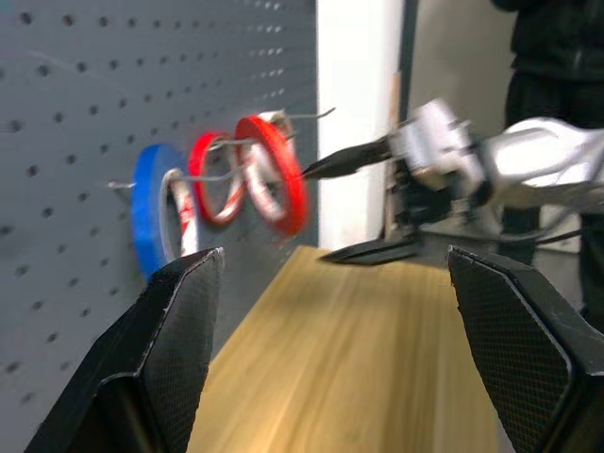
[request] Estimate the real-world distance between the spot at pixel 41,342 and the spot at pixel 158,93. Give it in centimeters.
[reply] Just about 18.1 centimeters.
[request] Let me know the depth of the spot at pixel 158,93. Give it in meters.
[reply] The camera is 0.273 meters from the spot at pixel 158,93.
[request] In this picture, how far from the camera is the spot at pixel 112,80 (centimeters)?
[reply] Somewhere near 23.3 centimeters.
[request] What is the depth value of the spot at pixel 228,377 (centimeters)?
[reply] The camera is 38.4 centimeters from the spot at pixel 228,377.
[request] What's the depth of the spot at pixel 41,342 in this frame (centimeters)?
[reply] Roughly 21.3 centimeters.
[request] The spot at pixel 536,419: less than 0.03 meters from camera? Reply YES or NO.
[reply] NO
